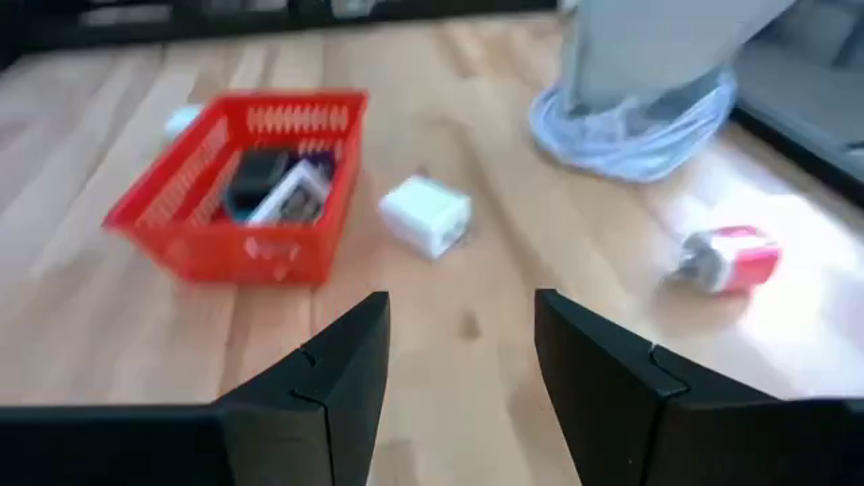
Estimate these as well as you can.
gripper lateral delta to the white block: Left 1.2 cm
